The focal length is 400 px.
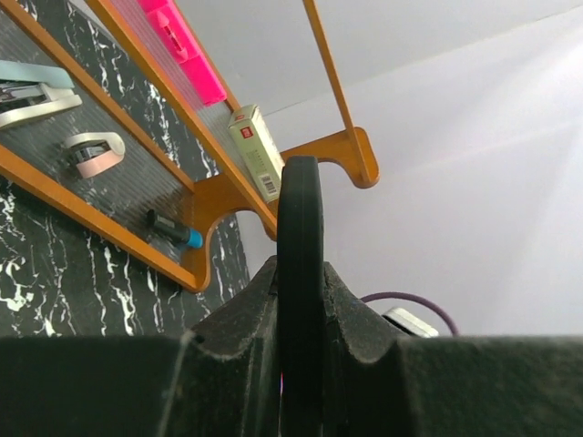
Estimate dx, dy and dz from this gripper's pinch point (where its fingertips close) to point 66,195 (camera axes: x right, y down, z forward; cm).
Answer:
(-21.2, -4.1, 22.1)

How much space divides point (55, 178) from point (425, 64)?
0.76 metres

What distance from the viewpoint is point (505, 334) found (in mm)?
705

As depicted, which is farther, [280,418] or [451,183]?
[451,183]

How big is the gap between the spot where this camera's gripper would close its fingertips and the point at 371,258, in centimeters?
67.5

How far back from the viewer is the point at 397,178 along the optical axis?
0.82 meters

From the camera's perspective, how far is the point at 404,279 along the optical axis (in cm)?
77.6

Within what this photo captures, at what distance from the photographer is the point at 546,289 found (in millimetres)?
698

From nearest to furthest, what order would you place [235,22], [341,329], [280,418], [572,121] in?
1. [341,329]
2. [280,418]
3. [235,22]
4. [572,121]

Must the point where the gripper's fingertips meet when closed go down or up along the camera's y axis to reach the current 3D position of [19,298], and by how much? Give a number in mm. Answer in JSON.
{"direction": "down", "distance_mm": 45}

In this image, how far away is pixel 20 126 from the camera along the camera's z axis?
0.35 metres

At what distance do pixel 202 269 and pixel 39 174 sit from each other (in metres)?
0.26

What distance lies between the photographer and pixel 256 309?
96mm

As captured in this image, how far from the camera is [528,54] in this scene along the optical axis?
78.3 cm

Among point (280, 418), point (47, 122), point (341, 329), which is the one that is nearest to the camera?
point (341, 329)

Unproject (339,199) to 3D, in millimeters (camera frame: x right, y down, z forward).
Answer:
(104, -40, 842)

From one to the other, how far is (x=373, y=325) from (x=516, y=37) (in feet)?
3.06

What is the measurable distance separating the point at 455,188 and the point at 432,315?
25.8 centimetres

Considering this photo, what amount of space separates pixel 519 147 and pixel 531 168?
1.94 inches

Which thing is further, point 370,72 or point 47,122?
point 370,72

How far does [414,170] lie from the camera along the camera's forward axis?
809 millimetres

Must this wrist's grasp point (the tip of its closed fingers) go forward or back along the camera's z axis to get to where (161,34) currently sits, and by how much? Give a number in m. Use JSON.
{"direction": "forward", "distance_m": 0.195}

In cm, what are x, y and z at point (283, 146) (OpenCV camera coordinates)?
(-1.6, -16.6, 90.8)

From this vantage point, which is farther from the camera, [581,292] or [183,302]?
[581,292]

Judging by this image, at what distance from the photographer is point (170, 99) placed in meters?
0.33

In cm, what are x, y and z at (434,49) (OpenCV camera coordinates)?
(30.3, -35.8, 82.1)

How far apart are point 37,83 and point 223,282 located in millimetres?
428
